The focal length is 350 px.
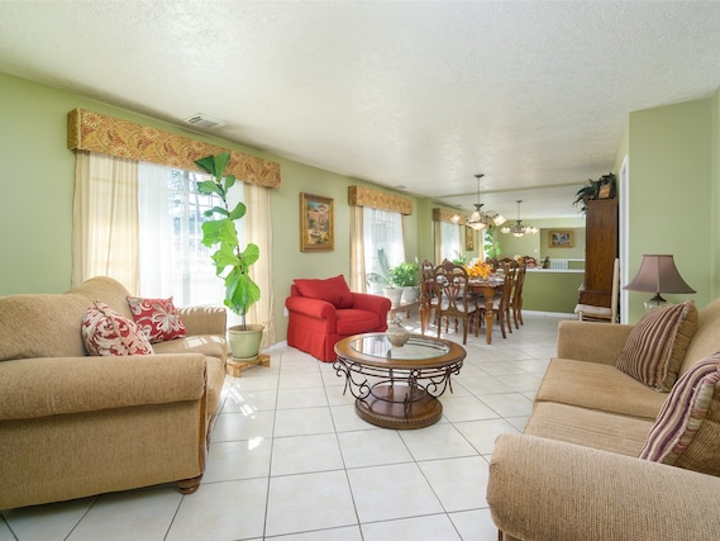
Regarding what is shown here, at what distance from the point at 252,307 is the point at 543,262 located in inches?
444

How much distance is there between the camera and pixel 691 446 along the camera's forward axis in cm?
83

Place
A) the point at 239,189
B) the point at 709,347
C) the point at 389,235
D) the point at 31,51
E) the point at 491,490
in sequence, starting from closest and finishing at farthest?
the point at 491,490 < the point at 709,347 < the point at 31,51 < the point at 239,189 < the point at 389,235

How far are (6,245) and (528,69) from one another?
371 cm

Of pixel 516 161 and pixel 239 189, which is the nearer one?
pixel 239 189

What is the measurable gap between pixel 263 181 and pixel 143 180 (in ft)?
4.19

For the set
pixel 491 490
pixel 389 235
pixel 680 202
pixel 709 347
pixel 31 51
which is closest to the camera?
pixel 491 490

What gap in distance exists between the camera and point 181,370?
1573 millimetres

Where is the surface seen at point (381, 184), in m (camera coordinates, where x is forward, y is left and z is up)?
(6.23, -0.39, 1.54)

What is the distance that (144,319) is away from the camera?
2568 mm

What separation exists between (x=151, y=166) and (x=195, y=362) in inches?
91.1

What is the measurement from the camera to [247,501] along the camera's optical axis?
5.49 feet

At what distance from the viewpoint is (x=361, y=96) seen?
2725 millimetres

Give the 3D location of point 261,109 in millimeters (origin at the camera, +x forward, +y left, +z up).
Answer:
(2964, 842, 1371)

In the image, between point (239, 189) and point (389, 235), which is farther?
point (389, 235)

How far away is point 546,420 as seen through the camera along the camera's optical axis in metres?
1.50

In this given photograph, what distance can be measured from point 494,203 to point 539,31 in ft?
22.9

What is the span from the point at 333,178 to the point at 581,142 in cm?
322

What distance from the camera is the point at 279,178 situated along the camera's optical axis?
4.22 m

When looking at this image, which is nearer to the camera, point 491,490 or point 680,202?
point 491,490

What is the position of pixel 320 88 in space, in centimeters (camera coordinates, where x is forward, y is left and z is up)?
(257, 29, 135)

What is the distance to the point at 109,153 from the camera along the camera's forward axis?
108 inches

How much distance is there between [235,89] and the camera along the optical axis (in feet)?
8.50
